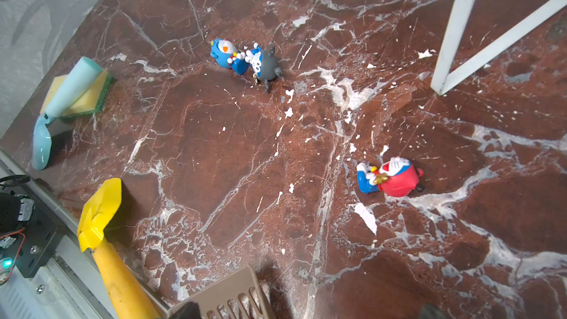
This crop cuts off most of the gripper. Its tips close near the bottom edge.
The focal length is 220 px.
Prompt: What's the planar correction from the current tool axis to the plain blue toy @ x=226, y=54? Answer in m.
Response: It's 0.094 metres left and 0.100 metres up.

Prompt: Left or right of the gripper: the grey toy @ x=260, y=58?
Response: Confirmed: left.

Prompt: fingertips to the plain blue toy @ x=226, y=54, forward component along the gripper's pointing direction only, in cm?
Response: Around 24.6 centimetres forward.

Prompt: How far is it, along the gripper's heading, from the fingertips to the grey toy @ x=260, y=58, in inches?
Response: Around 8.3 inches to go.

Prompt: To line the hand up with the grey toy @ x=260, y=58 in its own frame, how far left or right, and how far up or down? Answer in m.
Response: You'd move 0.046 metres left and 0.095 metres up.

